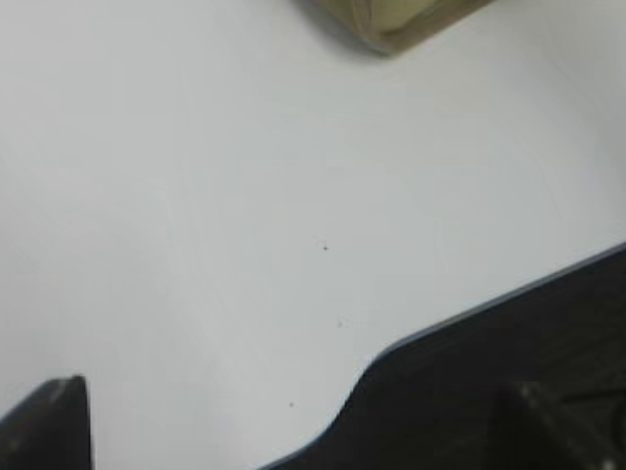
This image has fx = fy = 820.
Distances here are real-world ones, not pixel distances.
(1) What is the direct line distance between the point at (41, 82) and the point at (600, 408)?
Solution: 99.9 cm
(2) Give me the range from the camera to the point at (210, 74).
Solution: 40.2 cm
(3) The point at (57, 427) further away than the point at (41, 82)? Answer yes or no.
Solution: No
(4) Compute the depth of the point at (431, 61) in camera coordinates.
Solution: 41.6 cm
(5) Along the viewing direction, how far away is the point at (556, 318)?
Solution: 122.2 cm
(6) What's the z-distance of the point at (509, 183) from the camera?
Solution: 39.1 cm
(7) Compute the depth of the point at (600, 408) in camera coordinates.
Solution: 117.9 cm
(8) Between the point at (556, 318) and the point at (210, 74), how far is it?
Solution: 93.5 cm
